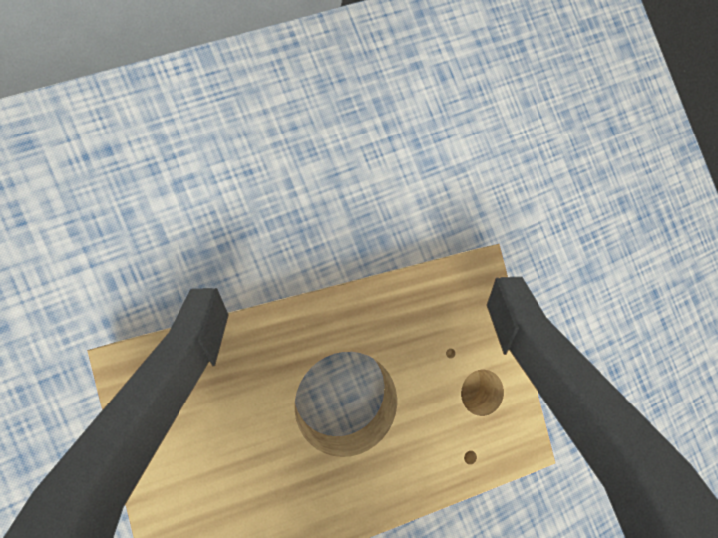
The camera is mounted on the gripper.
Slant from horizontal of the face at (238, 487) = 0°
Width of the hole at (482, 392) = 2 centimeters
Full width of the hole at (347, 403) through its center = 5 centimeters
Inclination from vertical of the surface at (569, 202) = 90°
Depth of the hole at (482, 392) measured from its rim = 2 centimeters
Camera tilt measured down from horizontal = 79°
